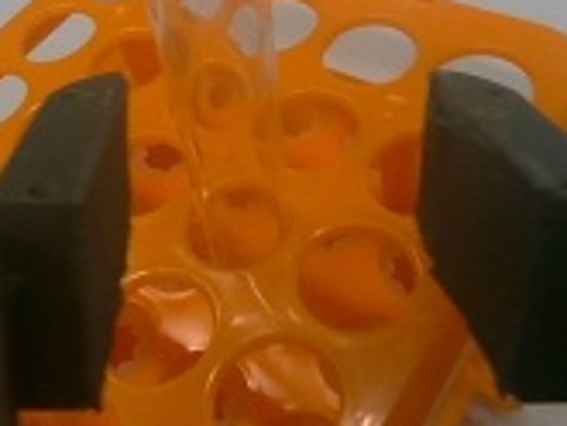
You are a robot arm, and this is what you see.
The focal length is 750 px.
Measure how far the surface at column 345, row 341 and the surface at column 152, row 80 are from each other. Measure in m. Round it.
0.07 m

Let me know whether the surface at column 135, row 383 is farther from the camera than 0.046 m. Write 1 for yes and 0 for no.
1

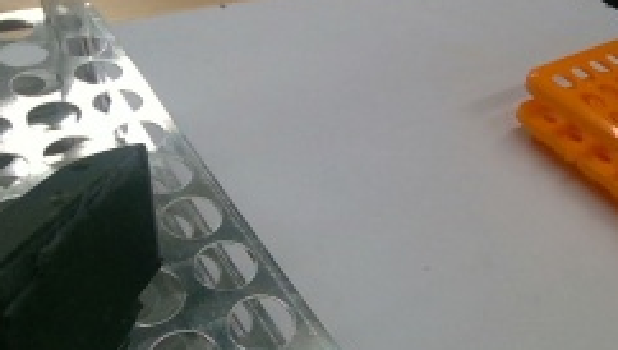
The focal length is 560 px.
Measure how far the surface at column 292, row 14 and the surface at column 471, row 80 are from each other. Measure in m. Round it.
0.16 m

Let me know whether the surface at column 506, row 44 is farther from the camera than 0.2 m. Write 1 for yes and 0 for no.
1

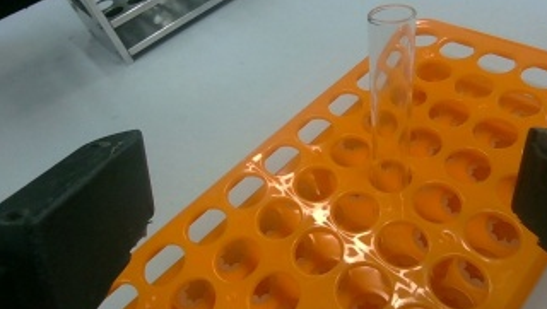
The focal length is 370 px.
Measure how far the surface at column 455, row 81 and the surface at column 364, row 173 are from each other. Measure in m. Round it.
0.07 m

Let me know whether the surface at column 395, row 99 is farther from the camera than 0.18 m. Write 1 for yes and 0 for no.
0

